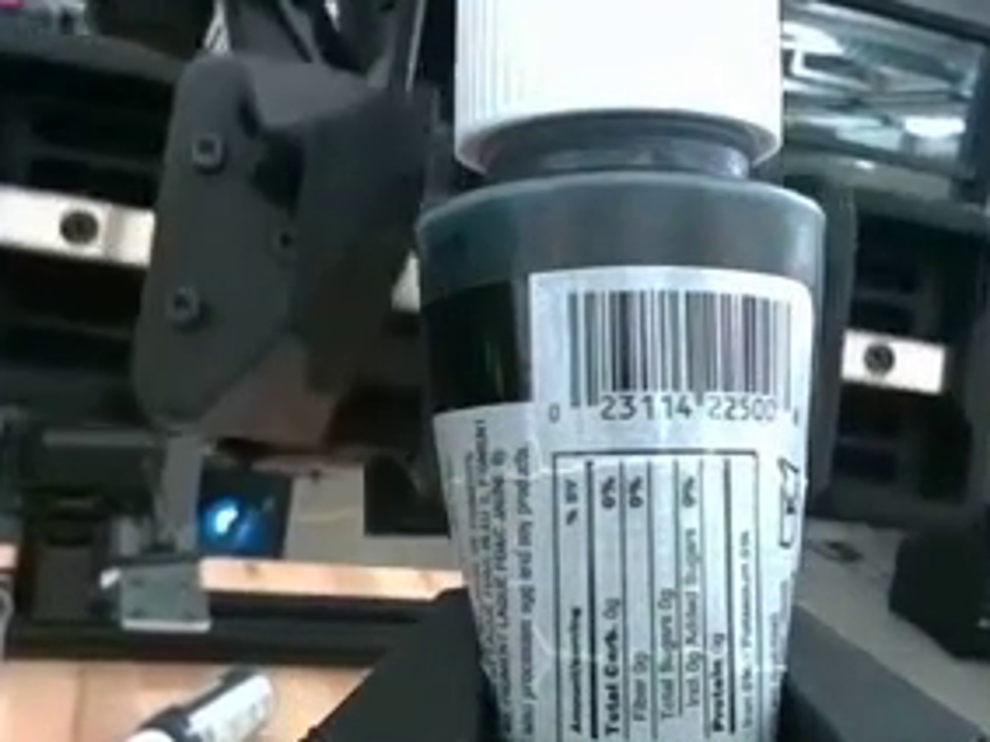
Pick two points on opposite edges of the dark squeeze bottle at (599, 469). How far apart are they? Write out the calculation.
Actual size: about 2.7 cm
Edges: (442, 469), (806, 469)
Size in pixels = 806 - 442 = 364 px
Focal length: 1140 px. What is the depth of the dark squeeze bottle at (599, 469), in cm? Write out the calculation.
Distance = focal length * actual size / size in pixels = 1140 * 2.7 / 364 = 8.5 cm
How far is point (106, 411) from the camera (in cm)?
18.5
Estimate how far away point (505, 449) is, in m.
0.082
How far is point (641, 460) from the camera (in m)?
0.078
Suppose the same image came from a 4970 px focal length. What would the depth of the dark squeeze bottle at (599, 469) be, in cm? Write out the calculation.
Distance = focal length * actual size / size in pixels = 4970 * 2.7 / 364 = 36.9 cm
